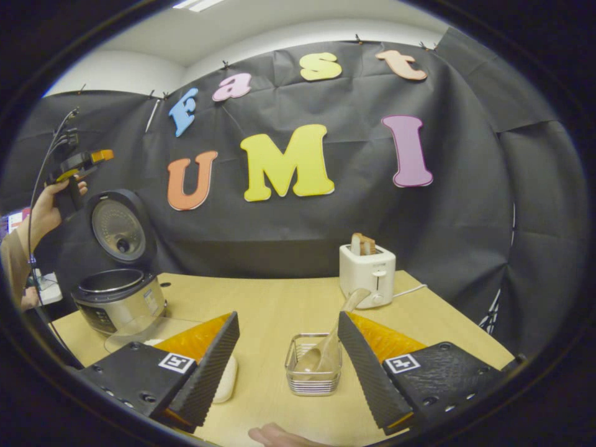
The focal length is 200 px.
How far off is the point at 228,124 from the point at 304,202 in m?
0.597

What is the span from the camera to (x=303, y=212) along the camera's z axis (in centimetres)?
75.4

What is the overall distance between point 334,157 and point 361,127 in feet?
0.587

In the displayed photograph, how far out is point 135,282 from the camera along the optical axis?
345mm

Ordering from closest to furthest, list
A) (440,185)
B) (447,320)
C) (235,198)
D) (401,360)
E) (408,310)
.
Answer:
(401,360) → (447,320) → (408,310) → (440,185) → (235,198)

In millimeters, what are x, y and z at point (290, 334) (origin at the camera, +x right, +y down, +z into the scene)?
(-13, 284, 404)

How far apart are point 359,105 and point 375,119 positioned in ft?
0.333

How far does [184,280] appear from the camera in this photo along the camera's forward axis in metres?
0.828

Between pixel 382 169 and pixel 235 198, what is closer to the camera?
pixel 382 169

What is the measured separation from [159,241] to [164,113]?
97.8 cm

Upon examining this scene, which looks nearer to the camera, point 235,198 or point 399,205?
point 399,205

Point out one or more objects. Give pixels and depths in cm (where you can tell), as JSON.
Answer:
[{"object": "spoon", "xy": [332, 338]}, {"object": "cooker", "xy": [119, 299], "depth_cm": 26.3}, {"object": "toaster", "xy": [367, 274], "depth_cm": 47.2}, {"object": "holder", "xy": [314, 365]}, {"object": "table", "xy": [271, 307], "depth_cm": 55.2}]

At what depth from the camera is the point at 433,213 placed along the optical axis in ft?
2.059

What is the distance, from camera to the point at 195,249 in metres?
0.877

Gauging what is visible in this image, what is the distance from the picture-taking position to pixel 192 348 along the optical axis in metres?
0.074

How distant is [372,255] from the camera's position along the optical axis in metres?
0.508

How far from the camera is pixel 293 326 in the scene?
0.441 m

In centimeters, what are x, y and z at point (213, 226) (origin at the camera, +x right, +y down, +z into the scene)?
(-37.1, 0.7, 84.9)
